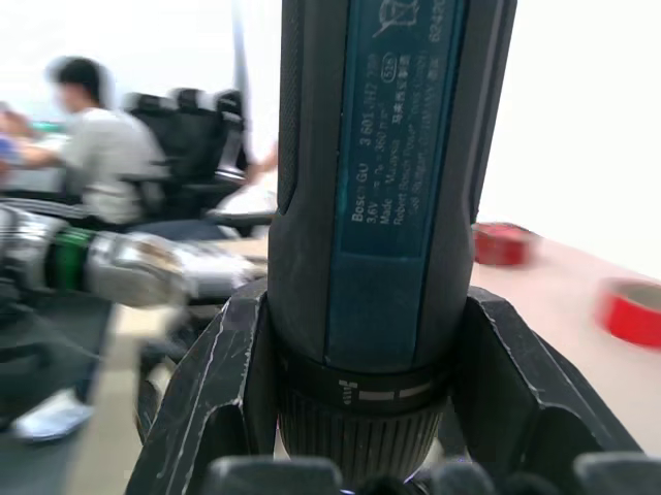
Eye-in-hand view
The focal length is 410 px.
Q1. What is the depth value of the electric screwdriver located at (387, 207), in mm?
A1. 60 mm.

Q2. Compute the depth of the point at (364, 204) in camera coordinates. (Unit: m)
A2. 0.060 m.

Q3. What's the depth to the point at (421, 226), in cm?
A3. 6.1 cm.

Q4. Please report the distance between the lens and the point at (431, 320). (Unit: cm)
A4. 6.7 cm.

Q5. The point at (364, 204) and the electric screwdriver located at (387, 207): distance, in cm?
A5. 0.4 cm.

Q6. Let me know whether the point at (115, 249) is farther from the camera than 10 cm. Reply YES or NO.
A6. YES.

